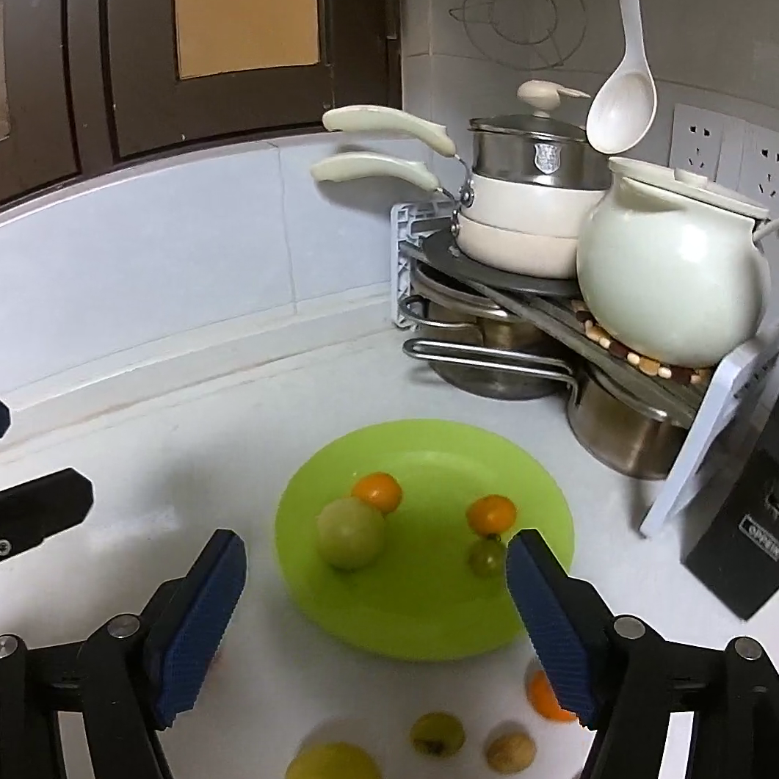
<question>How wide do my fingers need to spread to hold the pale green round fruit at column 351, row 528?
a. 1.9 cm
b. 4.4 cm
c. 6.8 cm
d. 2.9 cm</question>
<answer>b.</answer>
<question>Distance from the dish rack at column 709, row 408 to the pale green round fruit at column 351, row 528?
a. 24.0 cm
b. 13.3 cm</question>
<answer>a.</answer>
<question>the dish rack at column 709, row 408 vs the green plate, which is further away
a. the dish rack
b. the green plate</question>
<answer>b.</answer>
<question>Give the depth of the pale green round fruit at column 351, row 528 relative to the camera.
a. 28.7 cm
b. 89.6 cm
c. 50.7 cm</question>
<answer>a.</answer>
